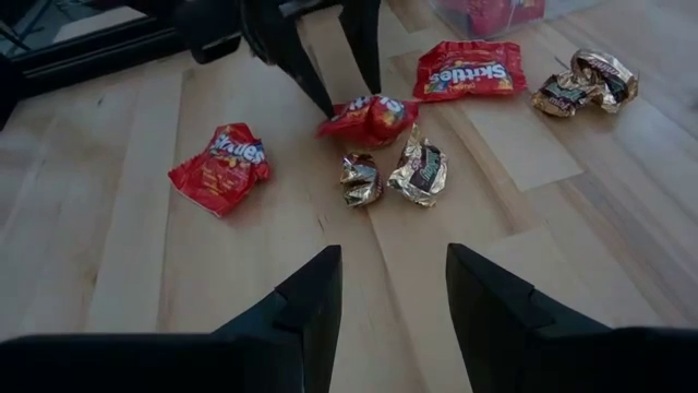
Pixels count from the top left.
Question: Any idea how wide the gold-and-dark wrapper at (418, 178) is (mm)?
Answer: My estimate is 30 millimeters.

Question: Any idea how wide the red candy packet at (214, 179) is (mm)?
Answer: My estimate is 66 millimeters.

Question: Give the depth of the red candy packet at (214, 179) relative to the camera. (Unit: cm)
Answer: Estimated at 25.4 centimeters.

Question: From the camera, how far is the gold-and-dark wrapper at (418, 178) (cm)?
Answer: Depth: 21.3 centimeters.

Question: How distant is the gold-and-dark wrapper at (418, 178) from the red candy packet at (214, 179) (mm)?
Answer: I'd say 145 millimeters.

